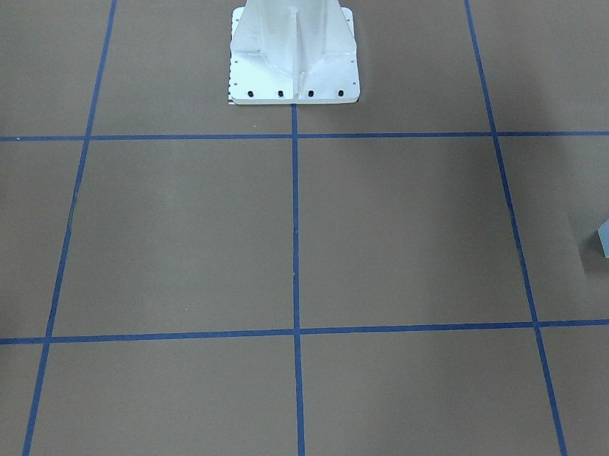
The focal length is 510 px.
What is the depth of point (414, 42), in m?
1.120
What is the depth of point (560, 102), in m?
1.065
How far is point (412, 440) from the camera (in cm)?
77.2
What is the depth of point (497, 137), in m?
1.018
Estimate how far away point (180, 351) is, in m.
0.810
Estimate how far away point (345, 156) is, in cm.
98.2
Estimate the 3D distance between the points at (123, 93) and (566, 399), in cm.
99.1
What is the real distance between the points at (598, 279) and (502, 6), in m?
0.694
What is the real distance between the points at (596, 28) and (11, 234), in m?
1.294
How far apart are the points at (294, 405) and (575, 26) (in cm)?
105.1
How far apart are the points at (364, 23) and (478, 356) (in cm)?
76.7
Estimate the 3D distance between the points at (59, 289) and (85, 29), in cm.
59.6
